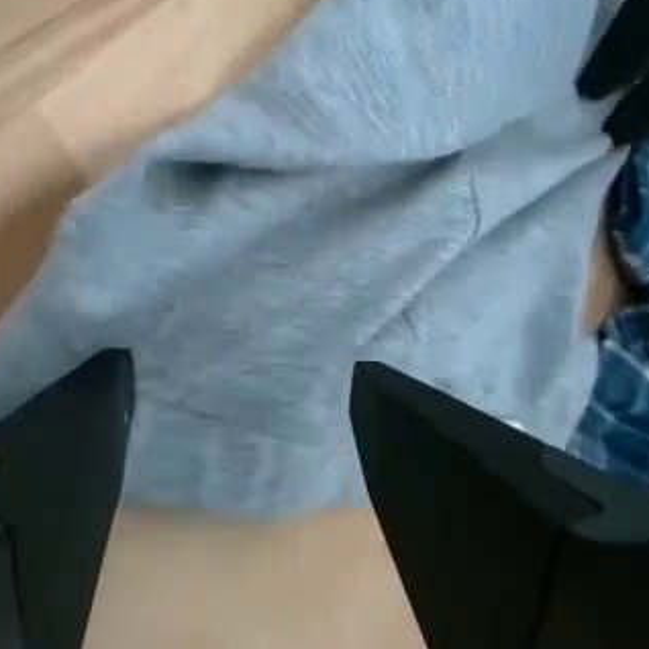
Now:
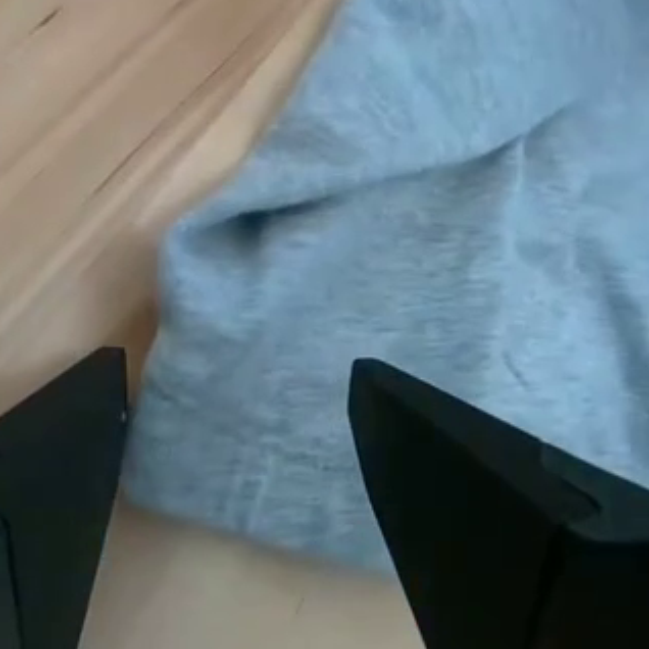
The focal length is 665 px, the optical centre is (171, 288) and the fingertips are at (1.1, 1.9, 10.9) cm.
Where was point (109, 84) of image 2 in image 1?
out of view
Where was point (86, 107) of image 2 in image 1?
out of view
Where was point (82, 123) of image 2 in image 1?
out of view
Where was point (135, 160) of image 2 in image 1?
[46, 32]
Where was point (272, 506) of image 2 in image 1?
[153, 457]
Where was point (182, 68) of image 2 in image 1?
out of view
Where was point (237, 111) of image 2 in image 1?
[180, 17]
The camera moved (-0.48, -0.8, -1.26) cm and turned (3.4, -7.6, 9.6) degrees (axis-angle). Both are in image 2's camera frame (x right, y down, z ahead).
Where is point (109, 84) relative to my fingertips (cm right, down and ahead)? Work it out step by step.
In image 1: out of view, so can't triangulate
Depth ~ 12.1 cm
Right of the camera = (x - centre x) * depth / focal length = (109 - 171) * 12.1 / 665 = -1.1 cm
Down from the camera = (y - centre y) * depth / focal length = (84 - 288) * 12.1 / 665 = -3.7 cm
Offset = (right, down, depth) - fingertips = (-1.1, -3.7, 12.1) - (1.1, 1.9, 10.9) = (-2.2, -5.6, 1.2) cm
Between the fingers? no
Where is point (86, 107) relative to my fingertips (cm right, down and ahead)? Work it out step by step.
In image 1: out of view, so can't triangulate
Depth ~ 11.8 cm
Right of the camera = (x - centre x) * depth / focal length = (86 - 171) * 11.8 / 665 = -1.5 cm
Down from the camera = (y - centre y) * depth / focal length = (107 - 288) * 11.8 / 665 = -3.2 cm
Offset = (right, down, depth) - fingertips = (-1.5, -3.2, 11.8) - (1.1, 1.9, 10.9) = (-2.6, -5.1, 0.9) cm
Between the fingers? no
